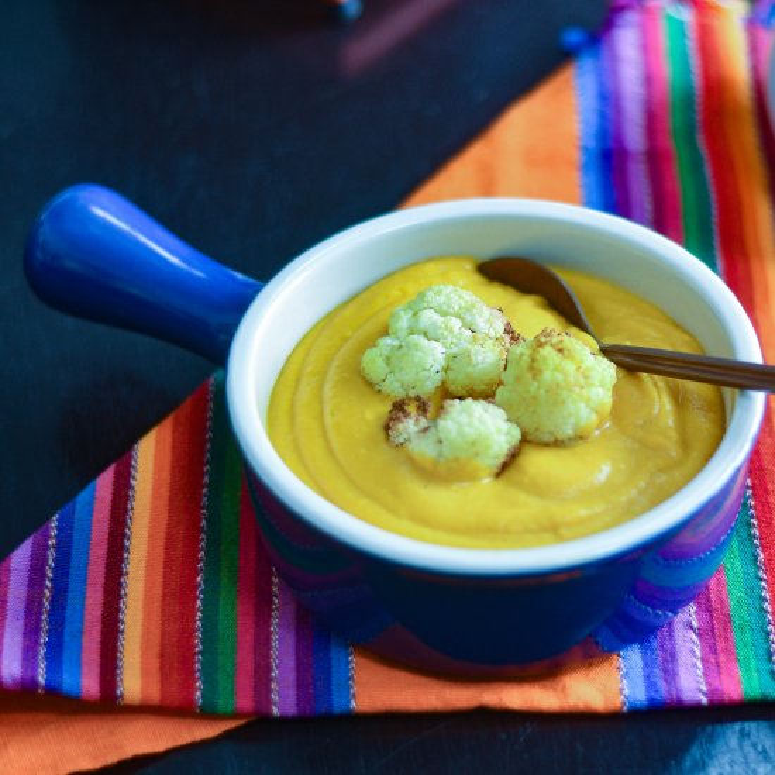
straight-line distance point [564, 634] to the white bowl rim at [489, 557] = 3.9 cm.
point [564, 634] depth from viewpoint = 42.0 cm.
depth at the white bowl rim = 39.3 cm.
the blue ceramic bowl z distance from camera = 40.2 cm.
